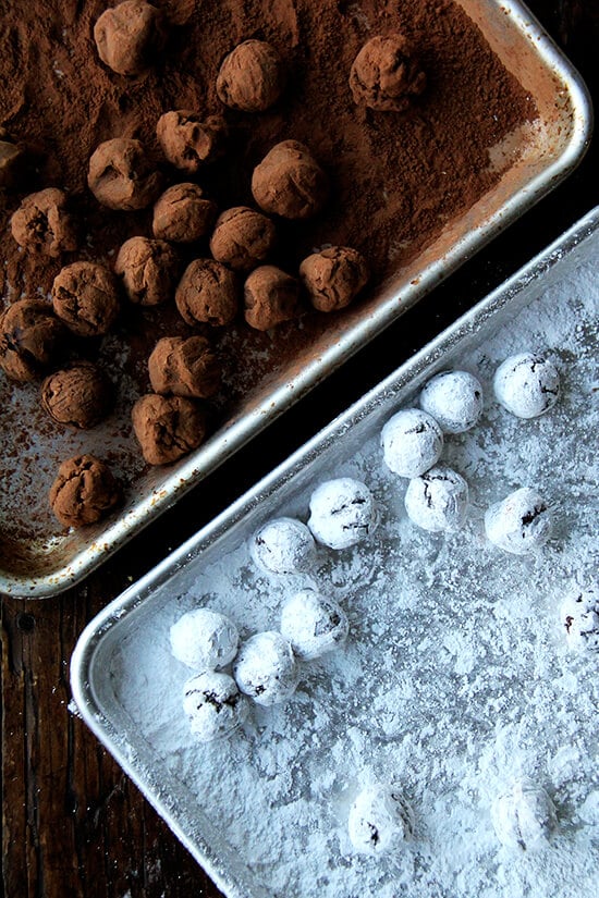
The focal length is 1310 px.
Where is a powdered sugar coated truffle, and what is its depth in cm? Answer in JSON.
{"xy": [342, 513], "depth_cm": 47.8}
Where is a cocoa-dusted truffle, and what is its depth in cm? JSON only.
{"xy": [290, 182], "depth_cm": 48.8}
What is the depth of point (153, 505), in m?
0.487
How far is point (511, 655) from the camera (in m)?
0.497
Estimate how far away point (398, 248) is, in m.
0.511
